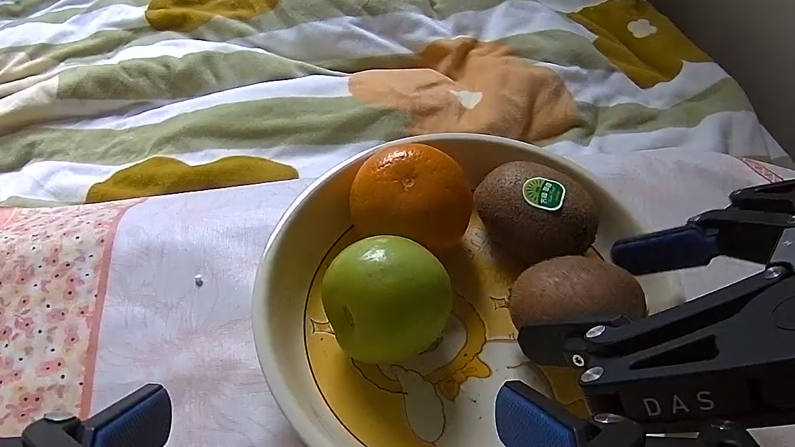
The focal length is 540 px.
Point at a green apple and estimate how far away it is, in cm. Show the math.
Position in the image: (386, 292)
Edge pixels: (329, 322), (447, 272)
Size in the image = sqrt((447 - 329)^2 + (322 - 272)^2) = 128 px
Actual size: about 5.2 cm
Distance from the camera = focal length * actual size / size in the image = 540 * 5.2 / 128 = 21.9 cm
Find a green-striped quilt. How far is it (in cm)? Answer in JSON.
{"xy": [239, 57], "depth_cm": 69.0}
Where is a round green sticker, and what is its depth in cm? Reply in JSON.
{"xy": [541, 193], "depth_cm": 24.0}
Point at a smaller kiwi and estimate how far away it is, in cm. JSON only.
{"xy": [565, 286], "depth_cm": 20.8}
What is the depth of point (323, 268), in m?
0.27
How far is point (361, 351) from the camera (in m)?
0.22
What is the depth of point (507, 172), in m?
0.26
